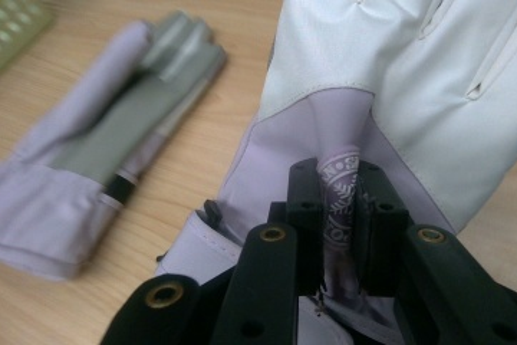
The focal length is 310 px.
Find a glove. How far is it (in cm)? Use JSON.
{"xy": [84, 154], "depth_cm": 21.6}
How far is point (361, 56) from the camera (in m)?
0.096
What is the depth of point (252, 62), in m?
0.284
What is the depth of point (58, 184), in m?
0.207
